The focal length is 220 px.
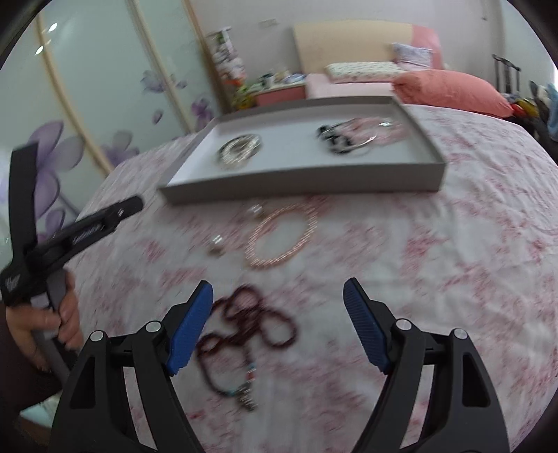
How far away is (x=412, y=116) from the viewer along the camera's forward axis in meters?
0.218

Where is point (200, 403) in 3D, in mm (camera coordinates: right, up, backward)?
(-55, -125, -105)

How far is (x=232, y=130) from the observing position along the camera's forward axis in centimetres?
36.6

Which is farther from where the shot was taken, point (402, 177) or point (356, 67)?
point (356, 67)

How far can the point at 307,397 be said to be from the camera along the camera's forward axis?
100mm

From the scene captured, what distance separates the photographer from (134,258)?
0.710 ft

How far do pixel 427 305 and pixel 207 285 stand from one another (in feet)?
0.467

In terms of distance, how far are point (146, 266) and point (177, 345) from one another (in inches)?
6.91

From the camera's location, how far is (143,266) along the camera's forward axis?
0.204 meters

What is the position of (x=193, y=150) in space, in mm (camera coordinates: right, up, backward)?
(-137, 123, -313)

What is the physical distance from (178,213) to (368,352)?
0.249 meters

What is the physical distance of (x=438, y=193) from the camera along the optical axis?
0.560 ft

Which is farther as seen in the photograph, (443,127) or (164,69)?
(164,69)

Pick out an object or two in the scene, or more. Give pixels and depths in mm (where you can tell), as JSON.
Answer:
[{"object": "dark red bead string", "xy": [251, 335]}, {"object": "pink bead necklace", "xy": [283, 236]}, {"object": "floral-covered bench", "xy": [436, 243], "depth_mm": 141}, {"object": "grey tray", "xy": [303, 181], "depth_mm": 195}]

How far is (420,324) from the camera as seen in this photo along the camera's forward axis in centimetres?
10.9

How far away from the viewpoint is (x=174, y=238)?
220 millimetres

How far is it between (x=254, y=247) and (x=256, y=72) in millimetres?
2243

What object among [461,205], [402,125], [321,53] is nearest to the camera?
[461,205]
